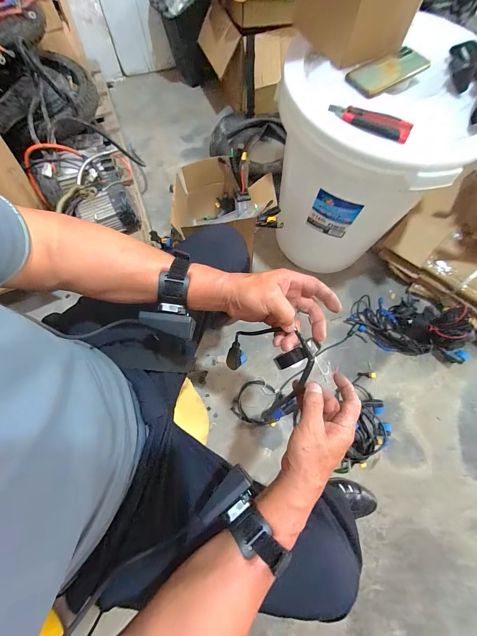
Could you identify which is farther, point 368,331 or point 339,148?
point 368,331

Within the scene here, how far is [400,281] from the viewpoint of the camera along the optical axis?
0.979 metres

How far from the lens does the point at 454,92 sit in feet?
1.692

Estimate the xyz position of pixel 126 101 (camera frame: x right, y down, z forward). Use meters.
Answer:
(-0.550, -1.057, 1.307)

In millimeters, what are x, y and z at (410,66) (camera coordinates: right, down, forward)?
(322, -471, 501)

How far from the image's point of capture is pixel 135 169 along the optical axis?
1.073 meters

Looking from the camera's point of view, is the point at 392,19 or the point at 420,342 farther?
the point at 420,342

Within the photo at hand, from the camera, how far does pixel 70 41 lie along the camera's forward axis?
3.089ft

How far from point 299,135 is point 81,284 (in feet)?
1.749

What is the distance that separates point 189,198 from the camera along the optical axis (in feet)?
2.621

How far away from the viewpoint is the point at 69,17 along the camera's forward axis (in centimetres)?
87.9

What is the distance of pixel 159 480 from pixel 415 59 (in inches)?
33.34

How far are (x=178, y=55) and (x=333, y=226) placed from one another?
1.201 metres

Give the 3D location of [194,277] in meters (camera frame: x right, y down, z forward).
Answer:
(-0.055, -0.051, 0.333)

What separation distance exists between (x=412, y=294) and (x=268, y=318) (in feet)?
2.681

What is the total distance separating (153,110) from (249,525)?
1649 mm

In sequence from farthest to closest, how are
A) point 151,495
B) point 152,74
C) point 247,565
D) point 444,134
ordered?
point 152,74
point 444,134
point 151,495
point 247,565

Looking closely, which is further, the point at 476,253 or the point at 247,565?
the point at 476,253

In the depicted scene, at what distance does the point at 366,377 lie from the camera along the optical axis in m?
0.864

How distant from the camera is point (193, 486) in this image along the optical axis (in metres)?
0.391

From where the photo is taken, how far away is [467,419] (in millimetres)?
835

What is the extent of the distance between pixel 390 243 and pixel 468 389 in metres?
0.533

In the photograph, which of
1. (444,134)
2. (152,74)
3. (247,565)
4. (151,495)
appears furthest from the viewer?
(152,74)
